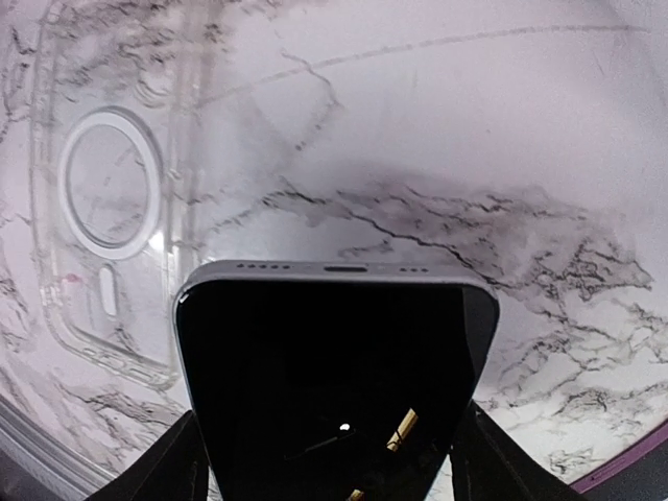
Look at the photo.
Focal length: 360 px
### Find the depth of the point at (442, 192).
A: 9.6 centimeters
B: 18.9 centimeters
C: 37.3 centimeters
A

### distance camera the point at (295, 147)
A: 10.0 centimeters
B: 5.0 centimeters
A

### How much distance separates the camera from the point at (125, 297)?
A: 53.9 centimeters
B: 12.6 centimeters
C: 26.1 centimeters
B

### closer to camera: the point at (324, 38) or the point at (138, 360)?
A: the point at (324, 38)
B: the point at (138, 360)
A

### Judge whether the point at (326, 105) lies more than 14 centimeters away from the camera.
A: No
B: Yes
A

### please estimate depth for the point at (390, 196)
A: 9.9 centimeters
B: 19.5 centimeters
A

